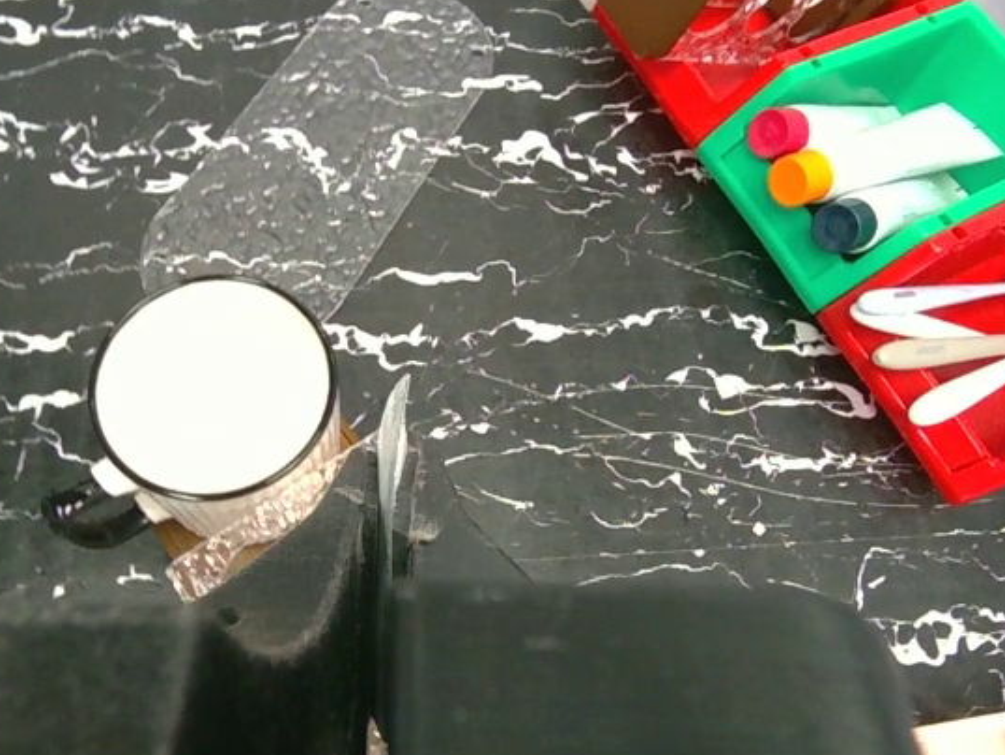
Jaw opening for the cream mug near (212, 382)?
4in
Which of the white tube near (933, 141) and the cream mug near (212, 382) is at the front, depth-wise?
the cream mug
